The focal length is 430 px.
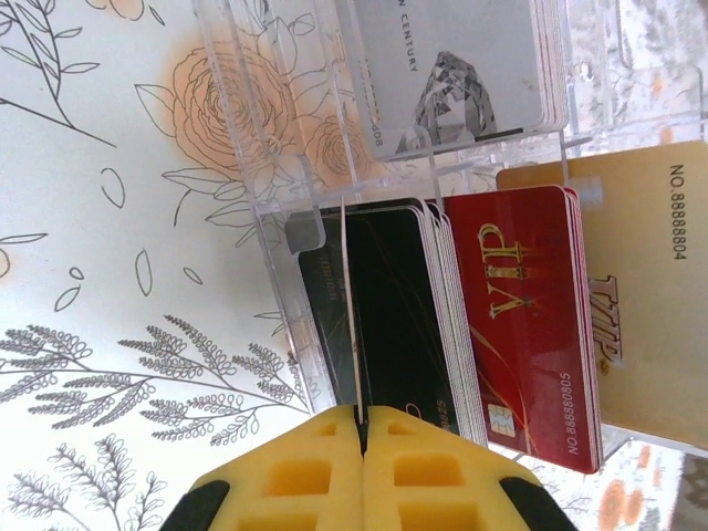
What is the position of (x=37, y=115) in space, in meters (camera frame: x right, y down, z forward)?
(-0.080, -0.037, 0.106)

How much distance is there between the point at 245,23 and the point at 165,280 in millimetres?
83

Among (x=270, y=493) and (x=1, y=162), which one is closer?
(x=270, y=493)

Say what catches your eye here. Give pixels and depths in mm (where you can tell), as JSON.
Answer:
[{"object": "shiny red VIP card", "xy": [520, 311], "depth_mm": 122}, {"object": "thin pale edge-on card", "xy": [350, 311]}]

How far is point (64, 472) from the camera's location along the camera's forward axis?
0.12 meters

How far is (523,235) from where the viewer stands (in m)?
0.11

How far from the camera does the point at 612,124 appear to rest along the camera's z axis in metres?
0.27

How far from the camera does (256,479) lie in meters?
0.06

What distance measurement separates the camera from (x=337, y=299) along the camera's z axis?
133mm

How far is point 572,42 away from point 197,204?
227 mm

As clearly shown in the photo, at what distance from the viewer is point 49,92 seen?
0.352ft

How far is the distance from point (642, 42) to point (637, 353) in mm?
263

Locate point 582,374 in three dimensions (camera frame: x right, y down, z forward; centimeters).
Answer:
(6.1, 3.0, 11.7)

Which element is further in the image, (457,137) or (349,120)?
(349,120)

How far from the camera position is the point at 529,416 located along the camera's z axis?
0.433 feet

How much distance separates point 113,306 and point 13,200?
0.04 m

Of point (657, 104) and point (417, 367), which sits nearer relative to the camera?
point (417, 367)

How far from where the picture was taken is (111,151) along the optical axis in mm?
116
